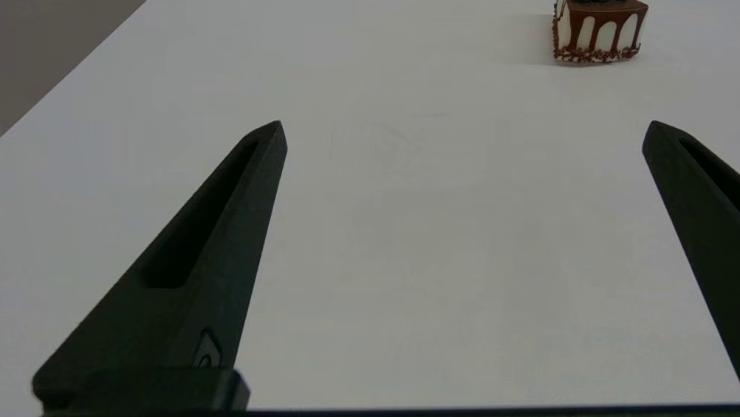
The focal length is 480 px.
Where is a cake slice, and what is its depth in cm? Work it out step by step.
Position in the image: (597, 12)
Opposite edges: (554, 15), (640, 32)
Size in the image = sqrt((640 - 554)^2 + (32 - 15)^2) = 88 px
True size: about 7.0 cm
Distance = focal length * true size / size in the image = 480 * 7.0 / 88 = 38.2 cm
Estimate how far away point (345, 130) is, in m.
0.31
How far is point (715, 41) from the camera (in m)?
0.43
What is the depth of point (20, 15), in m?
0.61
